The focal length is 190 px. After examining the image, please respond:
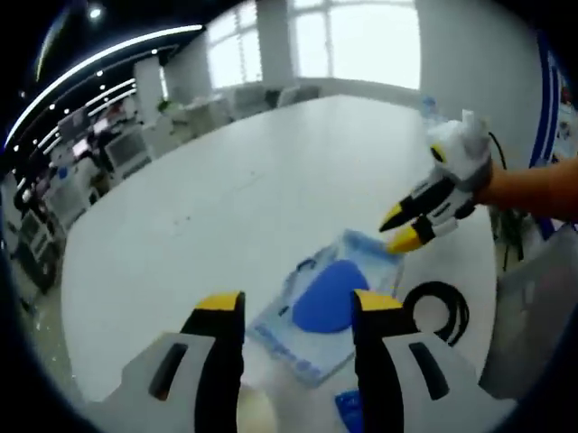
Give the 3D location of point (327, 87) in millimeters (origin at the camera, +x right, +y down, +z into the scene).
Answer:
(403, -1661, 2133)

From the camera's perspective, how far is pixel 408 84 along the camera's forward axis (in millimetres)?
1499

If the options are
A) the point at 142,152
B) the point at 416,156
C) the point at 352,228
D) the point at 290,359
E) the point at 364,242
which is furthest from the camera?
the point at 142,152

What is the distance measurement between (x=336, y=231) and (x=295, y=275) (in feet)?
0.349

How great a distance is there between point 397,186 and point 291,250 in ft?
0.954

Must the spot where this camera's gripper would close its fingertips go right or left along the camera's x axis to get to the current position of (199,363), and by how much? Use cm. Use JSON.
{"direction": "left", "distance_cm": 3.1}

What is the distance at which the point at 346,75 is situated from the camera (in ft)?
6.208

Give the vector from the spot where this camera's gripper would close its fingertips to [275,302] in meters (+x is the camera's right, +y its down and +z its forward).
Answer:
(-0.023, 0.061, 0.092)

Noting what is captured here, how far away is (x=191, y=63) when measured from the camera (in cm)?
304.2

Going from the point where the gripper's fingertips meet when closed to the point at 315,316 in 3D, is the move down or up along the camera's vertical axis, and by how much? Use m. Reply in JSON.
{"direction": "down", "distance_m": 0.070}

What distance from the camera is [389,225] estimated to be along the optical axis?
0.816 feet

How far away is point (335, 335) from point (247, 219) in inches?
9.72

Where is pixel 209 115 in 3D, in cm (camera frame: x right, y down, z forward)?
(-137.1, -153.4, 252.3)

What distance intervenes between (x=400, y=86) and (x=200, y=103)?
9.478 feet

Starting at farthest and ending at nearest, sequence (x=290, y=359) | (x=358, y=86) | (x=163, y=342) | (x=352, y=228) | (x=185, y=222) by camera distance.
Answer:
(x=358, y=86) → (x=185, y=222) → (x=352, y=228) → (x=290, y=359) → (x=163, y=342)

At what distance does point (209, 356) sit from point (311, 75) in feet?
9.483

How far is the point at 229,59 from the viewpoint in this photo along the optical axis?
2.632m

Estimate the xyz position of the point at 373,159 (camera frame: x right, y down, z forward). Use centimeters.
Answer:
(21.8, -15.1, 50.3)

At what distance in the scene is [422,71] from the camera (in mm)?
1270

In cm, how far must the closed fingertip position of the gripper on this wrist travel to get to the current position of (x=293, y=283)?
12.3

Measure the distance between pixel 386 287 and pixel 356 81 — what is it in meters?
2.439

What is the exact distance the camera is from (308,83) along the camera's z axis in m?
2.249

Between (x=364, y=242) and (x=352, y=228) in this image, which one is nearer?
(x=364, y=242)

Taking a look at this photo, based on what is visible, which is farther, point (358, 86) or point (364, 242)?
point (358, 86)

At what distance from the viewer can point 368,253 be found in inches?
10.11

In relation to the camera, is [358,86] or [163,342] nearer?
[163,342]

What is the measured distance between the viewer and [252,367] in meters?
0.160
